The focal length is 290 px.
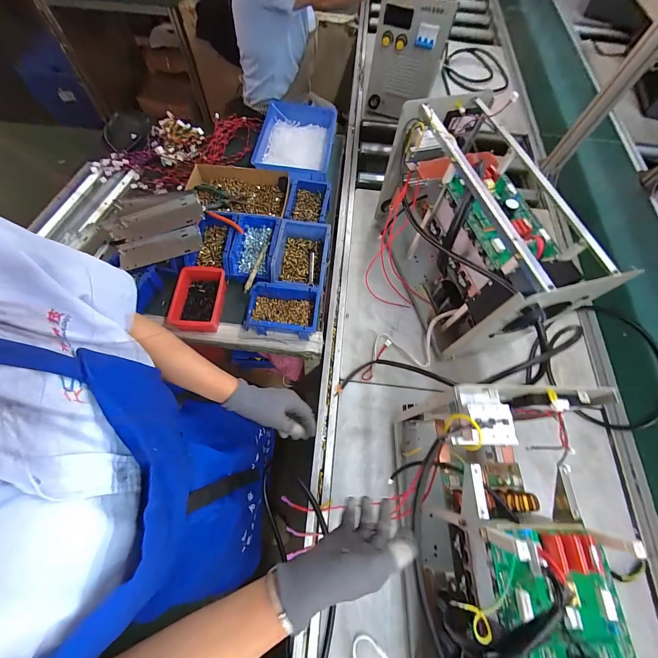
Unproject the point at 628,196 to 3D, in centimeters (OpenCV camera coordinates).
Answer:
(93.9, -41.6, 92.9)

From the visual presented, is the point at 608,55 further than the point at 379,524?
Yes

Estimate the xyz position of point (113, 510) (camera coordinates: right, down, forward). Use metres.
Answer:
(-0.165, 0.139, 0.223)

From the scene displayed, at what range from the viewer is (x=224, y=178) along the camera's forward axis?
2.592 ft

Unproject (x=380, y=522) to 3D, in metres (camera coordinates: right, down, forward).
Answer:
(0.067, 0.255, 0.390)

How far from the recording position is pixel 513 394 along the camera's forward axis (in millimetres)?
402

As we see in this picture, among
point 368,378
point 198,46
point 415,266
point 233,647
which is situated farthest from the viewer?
point 198,46

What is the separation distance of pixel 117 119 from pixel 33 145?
0.25 m

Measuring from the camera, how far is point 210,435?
18.77 inches

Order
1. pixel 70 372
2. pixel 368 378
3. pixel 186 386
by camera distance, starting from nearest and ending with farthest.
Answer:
pixel 70 372
pixel 186 386
pixel 368 378

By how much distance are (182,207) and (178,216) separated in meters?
0.02

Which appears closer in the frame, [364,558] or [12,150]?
[364,558]

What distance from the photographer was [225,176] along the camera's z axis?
31.10 inches

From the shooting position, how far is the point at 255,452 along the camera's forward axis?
2.069 feet

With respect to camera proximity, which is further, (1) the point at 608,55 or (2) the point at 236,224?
(1) the point at 608,55

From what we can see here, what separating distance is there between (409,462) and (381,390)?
17.4 centimetres

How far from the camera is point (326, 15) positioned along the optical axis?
47.84 inches

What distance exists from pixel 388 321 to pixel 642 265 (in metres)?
0.76

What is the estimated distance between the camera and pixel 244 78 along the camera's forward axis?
1.08m

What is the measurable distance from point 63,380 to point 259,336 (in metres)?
0.44

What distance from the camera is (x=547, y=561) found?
0.31 meters

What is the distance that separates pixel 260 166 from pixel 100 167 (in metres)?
0.44

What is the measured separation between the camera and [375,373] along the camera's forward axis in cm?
66.2
